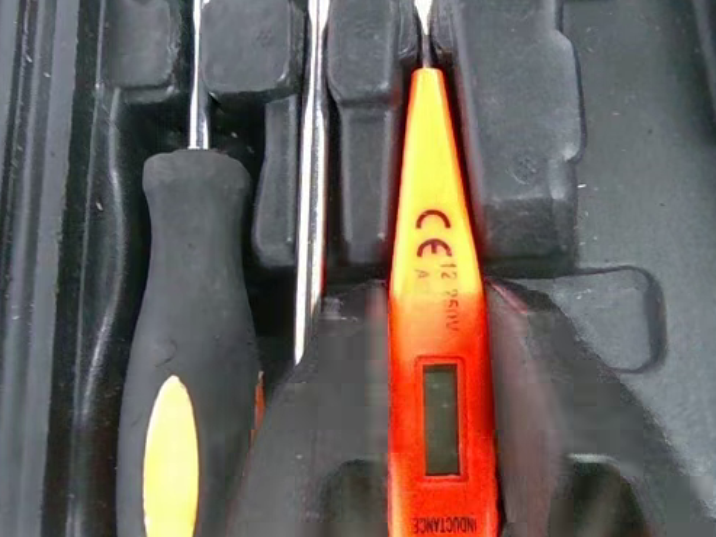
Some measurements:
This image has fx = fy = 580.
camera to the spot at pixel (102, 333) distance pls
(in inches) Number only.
3.8
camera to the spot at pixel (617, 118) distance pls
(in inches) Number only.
4.2
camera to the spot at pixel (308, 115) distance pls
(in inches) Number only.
4.0
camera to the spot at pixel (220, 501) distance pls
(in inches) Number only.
3.4
